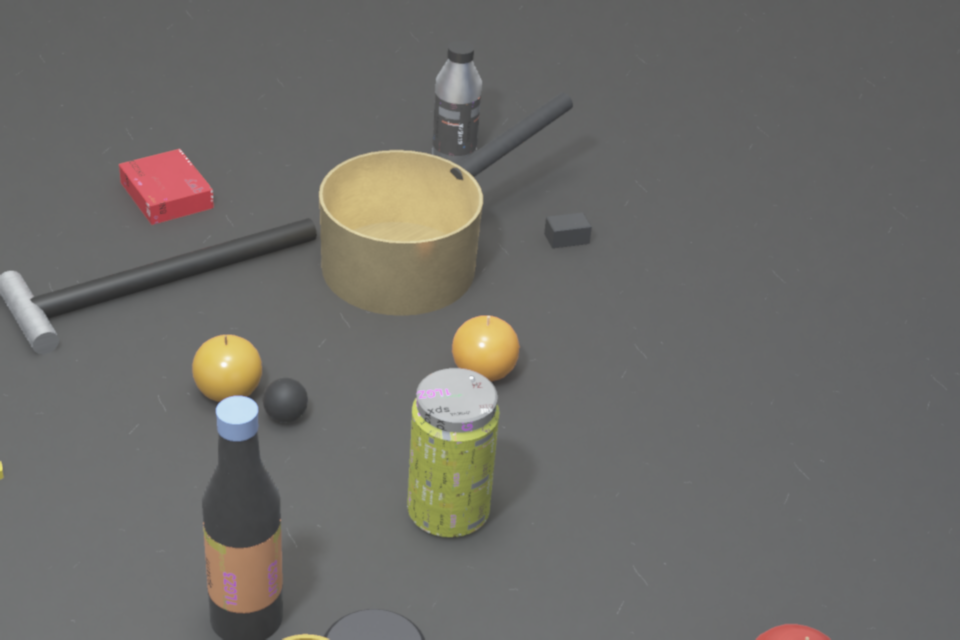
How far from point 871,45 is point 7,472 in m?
1.325

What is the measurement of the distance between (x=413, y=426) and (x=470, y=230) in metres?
0.331

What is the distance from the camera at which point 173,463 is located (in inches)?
54.94

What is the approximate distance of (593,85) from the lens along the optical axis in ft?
6.493

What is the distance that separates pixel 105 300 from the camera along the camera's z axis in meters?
1.559

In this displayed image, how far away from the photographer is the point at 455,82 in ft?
5.719

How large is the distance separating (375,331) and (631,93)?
23.31 inches

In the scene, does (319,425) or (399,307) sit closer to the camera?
(319,425)

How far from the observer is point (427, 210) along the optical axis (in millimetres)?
1691

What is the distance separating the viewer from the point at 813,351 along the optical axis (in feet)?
5.194

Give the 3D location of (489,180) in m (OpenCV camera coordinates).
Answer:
(0.011, -0.164, 1.791)

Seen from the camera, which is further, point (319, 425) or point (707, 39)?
point (707, 39)

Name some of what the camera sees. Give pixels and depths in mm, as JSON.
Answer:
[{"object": "block", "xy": [567, 230], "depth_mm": 1682}, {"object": "box", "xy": [166, 186], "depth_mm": 1692}]

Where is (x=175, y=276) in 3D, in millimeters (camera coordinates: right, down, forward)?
(-317, -45, 1589)

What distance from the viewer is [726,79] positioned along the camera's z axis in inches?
79.31

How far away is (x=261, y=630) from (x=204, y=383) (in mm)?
286

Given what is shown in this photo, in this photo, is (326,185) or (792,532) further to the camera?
(326,185)

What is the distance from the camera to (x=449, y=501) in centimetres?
131.2
